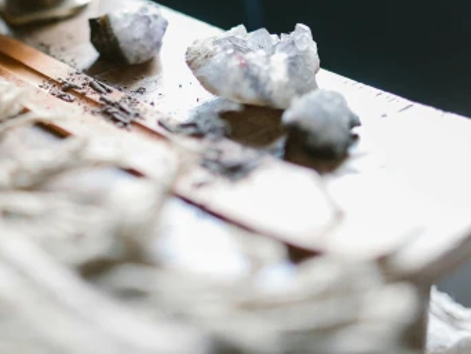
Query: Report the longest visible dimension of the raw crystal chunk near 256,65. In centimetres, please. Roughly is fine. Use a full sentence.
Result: The overall length of the raw crystal chunk near 256,65 works out to 5 cm.
